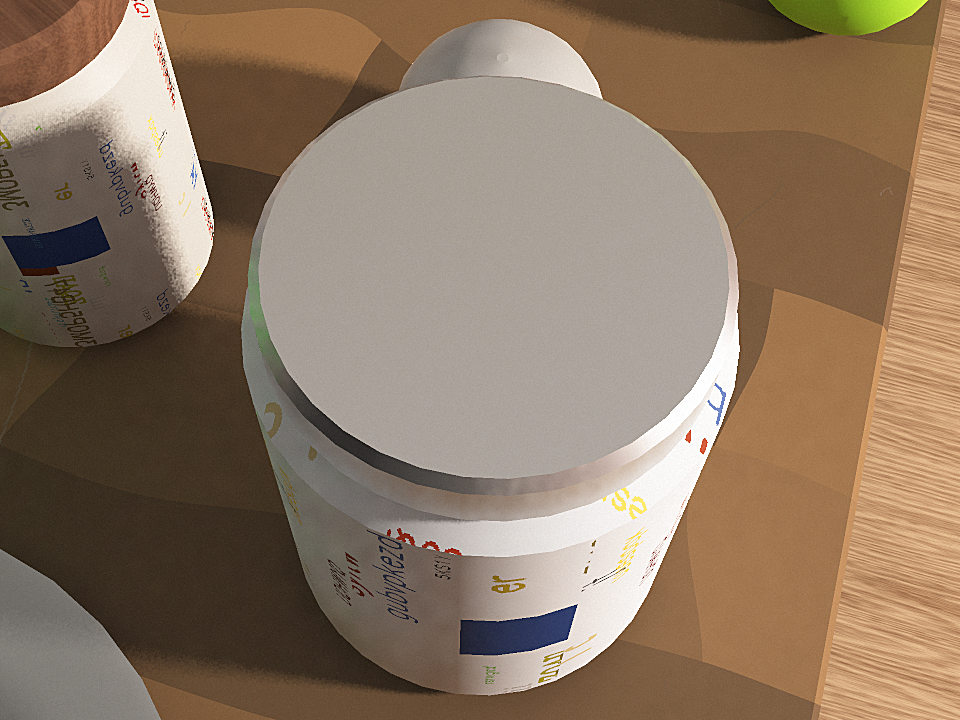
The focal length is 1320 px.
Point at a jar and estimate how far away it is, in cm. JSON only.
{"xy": [488, 372], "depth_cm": 21.0}
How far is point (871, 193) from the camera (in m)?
0.38
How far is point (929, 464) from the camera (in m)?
1.03
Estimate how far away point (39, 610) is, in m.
0.30
